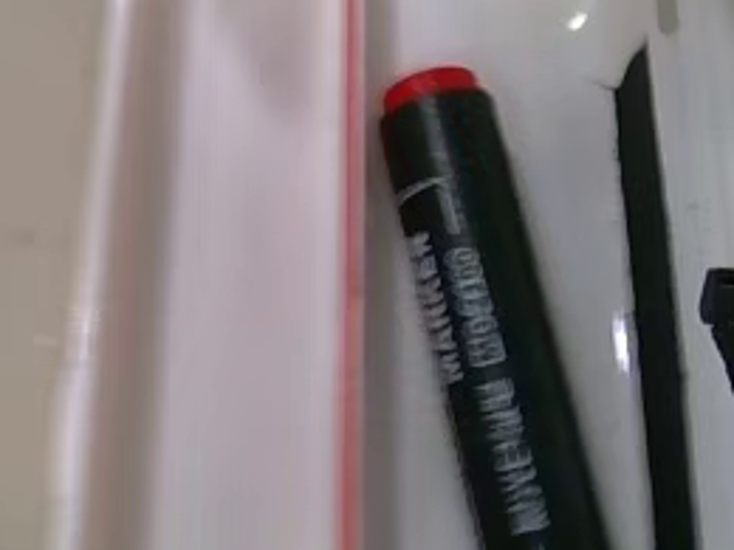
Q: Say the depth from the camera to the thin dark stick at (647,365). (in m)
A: about 0.172 m
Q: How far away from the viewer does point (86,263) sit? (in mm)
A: about 175 mm
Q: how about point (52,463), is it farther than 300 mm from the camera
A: no
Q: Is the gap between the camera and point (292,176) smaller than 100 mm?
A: no
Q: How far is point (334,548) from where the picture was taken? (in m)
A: about 0.163 m
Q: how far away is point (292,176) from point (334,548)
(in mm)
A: about 61 mm
